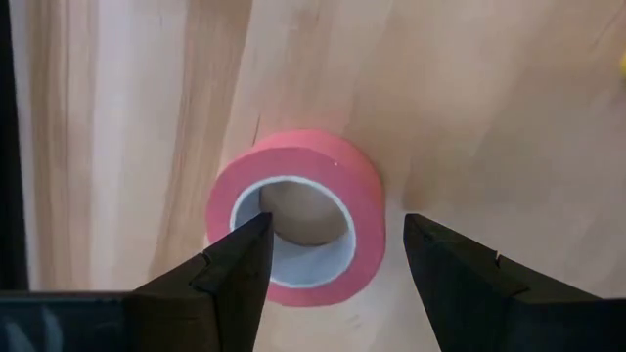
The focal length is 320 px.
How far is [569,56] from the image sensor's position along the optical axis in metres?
0.095

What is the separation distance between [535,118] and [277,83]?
0.087m

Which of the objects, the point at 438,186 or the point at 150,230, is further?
the point at 150,230

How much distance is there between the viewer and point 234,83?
0.116 m

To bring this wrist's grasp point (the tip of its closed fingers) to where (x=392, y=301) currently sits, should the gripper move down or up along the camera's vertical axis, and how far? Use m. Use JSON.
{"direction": "down", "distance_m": 0.034}

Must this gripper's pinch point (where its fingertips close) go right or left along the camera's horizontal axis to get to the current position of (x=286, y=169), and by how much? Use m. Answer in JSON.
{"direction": "left", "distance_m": 0.019}

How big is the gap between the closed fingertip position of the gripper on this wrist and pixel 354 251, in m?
0.009

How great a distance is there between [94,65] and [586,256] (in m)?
0.199

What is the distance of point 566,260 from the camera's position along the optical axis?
0.381 ft

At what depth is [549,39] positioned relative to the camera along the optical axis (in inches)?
3.73

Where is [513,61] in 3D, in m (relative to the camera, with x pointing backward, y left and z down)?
(-0.099, -0.062, -0.037)

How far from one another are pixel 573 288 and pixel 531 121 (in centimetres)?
6.3

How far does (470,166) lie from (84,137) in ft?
0.513

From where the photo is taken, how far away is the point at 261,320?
15.1 cm

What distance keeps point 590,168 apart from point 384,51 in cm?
7.9

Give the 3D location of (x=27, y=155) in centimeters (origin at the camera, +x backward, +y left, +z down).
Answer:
(-14.2, 13.1, -1.0)

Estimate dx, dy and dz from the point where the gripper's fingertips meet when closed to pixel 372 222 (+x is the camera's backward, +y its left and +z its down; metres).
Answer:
(0.011, -0.007, -0.006)

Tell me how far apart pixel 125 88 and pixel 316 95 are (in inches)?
3.00

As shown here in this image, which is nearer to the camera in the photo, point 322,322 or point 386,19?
point 386,19

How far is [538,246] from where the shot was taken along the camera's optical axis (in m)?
0.116

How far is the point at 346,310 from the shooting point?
5.56 inches

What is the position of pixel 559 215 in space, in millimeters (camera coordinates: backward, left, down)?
(-111, -87, 13)

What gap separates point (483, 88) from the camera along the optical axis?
4.04 inches

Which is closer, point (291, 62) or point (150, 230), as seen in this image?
point (291, 62)

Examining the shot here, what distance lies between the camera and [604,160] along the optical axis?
10.3 cm
